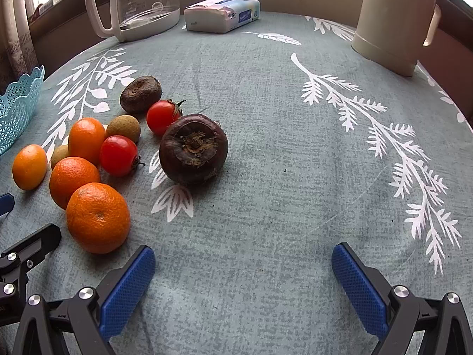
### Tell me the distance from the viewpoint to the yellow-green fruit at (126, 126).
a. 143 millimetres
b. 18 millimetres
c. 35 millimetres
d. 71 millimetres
a.

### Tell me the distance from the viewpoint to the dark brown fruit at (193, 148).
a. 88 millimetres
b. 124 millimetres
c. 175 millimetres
b.

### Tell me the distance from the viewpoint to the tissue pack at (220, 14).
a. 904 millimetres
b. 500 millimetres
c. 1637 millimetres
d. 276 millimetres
d.

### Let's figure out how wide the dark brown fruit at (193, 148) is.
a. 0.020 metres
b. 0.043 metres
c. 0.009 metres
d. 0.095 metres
b.

